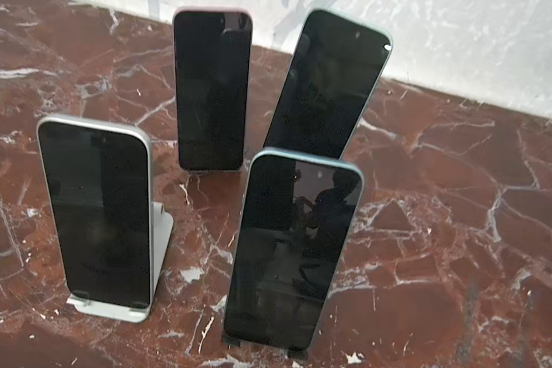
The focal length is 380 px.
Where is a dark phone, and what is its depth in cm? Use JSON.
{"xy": [213, 34], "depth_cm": 33.4}
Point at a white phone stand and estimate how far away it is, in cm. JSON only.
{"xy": [94, 308], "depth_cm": 31.9}
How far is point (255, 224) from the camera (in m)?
0.252
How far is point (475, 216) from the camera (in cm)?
40.9
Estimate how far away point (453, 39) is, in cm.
51.0
